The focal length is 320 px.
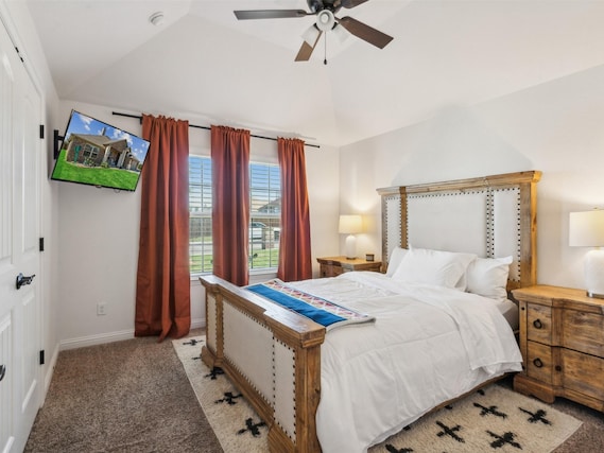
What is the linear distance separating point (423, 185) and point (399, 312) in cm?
206

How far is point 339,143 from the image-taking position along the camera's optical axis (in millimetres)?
5119

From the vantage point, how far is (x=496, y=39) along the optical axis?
269cm

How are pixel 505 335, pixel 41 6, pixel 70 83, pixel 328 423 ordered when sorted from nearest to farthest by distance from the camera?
pixel 328 423
pixel 41 6
pixel 505 335
pixel 70 83

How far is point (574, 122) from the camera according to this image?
8.73ft

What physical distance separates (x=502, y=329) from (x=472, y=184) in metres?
1.49

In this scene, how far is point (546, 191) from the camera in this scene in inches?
111

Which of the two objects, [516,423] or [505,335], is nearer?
[516,423]

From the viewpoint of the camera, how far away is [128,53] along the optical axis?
305 cm

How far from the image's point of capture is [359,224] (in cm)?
461

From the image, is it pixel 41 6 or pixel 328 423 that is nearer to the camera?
pixel 328 423

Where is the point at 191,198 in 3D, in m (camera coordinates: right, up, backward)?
(-1.43, 0.36, -4.06)

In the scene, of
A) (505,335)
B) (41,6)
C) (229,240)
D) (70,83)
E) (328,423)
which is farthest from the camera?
(229,240)

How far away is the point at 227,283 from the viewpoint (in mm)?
2741

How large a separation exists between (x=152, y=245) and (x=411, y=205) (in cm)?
313

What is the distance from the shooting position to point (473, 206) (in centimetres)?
328

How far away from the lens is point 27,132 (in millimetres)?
1865

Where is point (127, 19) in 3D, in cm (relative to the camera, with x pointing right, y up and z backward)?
(-137, 163, -247)

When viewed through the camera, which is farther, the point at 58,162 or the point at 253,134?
the point at 253,134

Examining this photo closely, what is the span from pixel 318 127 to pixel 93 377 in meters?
3.96

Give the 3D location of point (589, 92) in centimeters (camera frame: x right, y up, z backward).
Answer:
(234, 109, -258)

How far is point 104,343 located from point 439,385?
11.0 ft

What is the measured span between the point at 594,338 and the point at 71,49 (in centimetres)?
449
